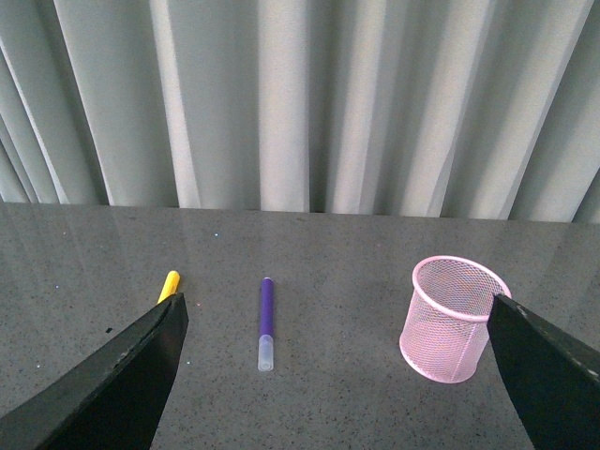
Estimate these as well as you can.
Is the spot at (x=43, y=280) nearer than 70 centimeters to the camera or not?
Yes.
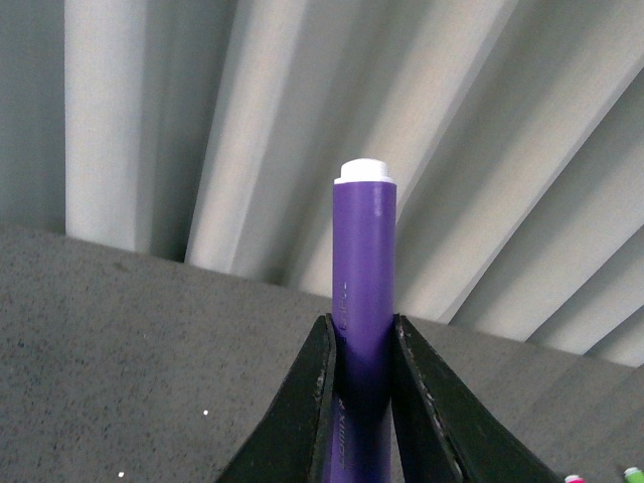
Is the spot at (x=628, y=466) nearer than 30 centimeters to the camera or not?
No.
